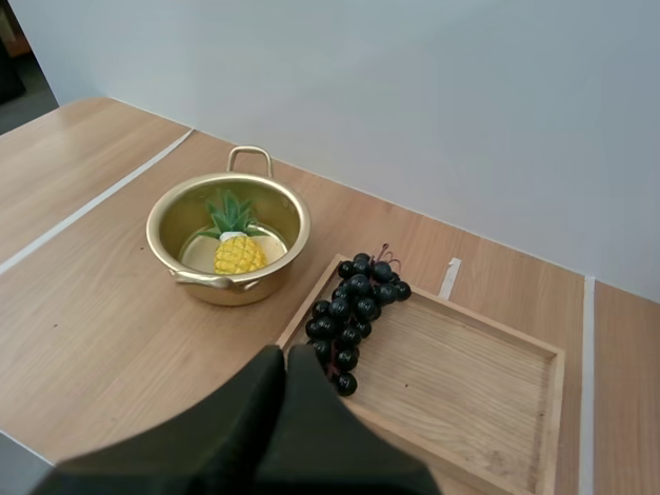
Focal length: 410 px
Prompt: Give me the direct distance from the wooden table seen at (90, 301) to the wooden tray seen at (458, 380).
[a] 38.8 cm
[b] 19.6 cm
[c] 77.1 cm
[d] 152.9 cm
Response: [a]

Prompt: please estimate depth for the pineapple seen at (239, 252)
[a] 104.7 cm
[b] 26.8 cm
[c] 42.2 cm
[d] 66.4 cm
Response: [c]

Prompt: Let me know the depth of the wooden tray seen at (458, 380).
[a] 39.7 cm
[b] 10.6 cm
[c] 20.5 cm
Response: [a]

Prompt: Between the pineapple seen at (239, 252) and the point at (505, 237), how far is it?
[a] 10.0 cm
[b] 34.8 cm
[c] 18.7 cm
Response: [b]

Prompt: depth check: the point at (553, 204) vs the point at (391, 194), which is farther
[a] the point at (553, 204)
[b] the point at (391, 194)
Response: [b]

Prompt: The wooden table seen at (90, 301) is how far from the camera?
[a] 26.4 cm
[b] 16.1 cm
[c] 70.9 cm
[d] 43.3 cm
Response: [d]

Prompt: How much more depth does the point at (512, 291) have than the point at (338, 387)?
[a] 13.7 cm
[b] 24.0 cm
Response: [a]

